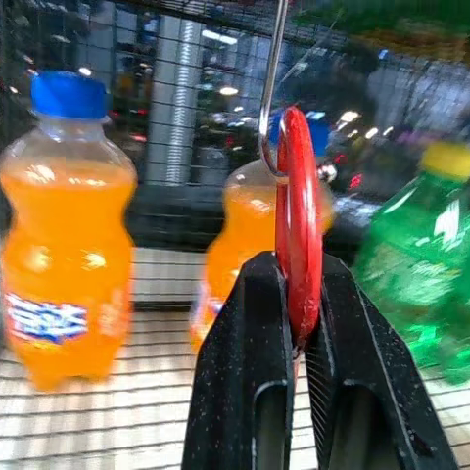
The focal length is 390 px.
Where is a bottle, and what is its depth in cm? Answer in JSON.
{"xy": [68, 180], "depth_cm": 17.2}
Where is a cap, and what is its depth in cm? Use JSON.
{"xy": [70, 95], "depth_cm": 16.9}
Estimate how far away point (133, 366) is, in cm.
24.2
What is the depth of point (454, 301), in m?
0.266
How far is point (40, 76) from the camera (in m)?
0.169
